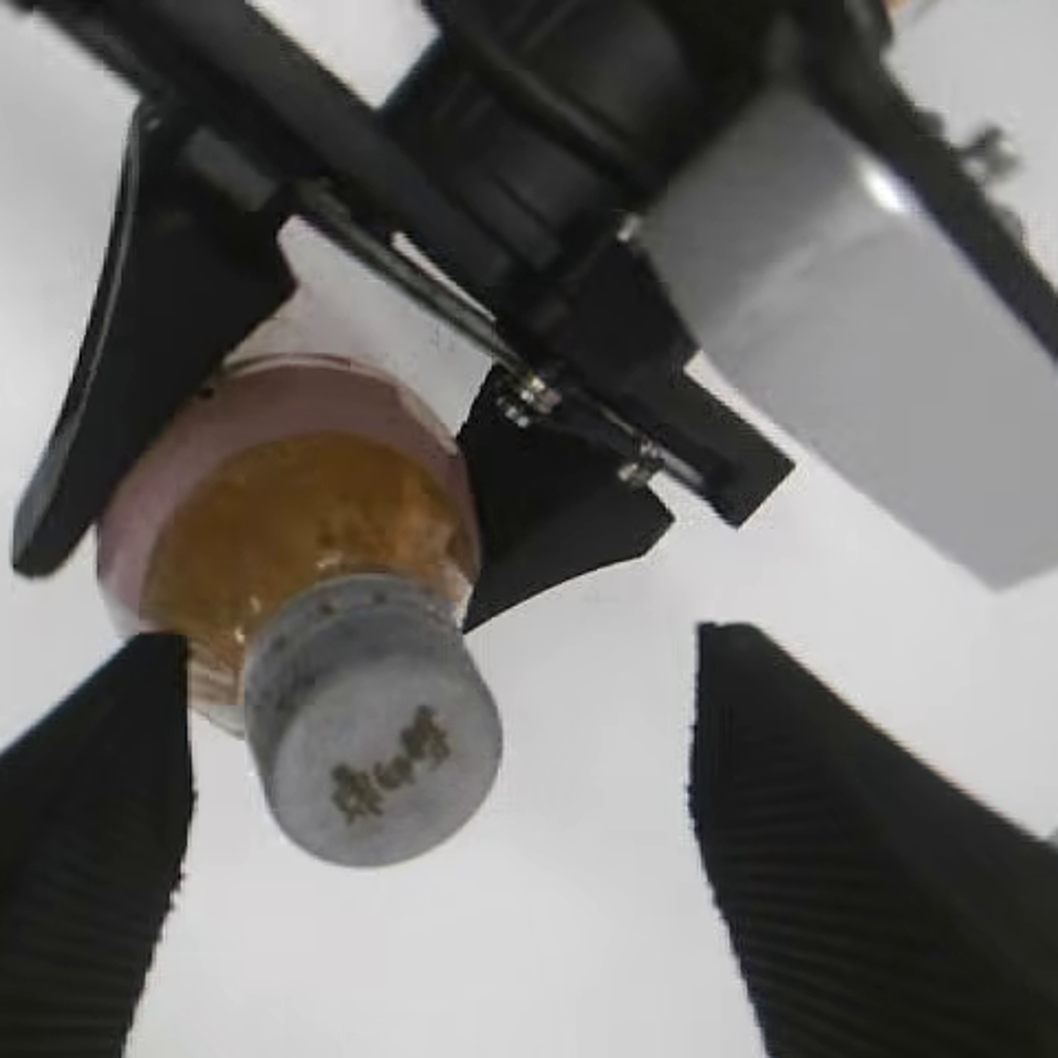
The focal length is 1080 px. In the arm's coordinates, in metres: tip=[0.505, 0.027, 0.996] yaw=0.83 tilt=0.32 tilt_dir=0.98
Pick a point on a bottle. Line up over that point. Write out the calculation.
Bottle: pixel (303, 519)
Where the gripper would land: (416, 658)
Error right in the image ~ -0.007 m
Error up in the image ~ 0.006 m
Image right, in the arm's axes = (cos(yaw), sin(yaw)) = (cos(0.83), sin(0.83)) = (0.675, 0.738)
Image up, in the arm's axes = (-sin(yaw), cos(yaw)) = (-0.738, 0.675)
Move = error right * image right + error up * image up = -0.007 * (0.675, 0.738) + 0.006 * (-0.738, 0.675) = (-0.009, -0.001) m
New position = tip + move = (0.505, 0.027) + (-0.009, -0.001) = (0.496, 0.026) m
Distance to move = sqrt((-0.009)**2 + (-0.001)**2) = 0.009 m
Lined up before moving (within 0.02 m)? 0.009 < 0.02, so yes
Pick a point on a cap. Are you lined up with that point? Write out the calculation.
Cap: pixel (373, 717)
Where the gripper would land: (416, 658)
Error right in the image ~ -0.007 m
Error up in the image ~ -0.005 m
Image right, in the arm's axes = (cos(yaw), sin(yaw)) = (cos(0.83), sin(0.83)) = (0.675, 0.738)
Image up, in the arm's axes = (-sin(yaw), cos(yaw)) = (-0.738, 0.675)
Move = error right * image right + error up * image up = -0.007 * (0.675, 0.738) + (-0.005) * (-0.738, 0.675) = (-0.001, -0.009) m
New position = tip + move = (0.505, 0.027) + (-0.001, -0.009) = (0.504, 0.018) m
Distance to move = sqrt((-0.001)**2 + (-0.009)**2) = 0.009 m
Lined up (within 0.02 m)? 0.009 < 0.02, so yes
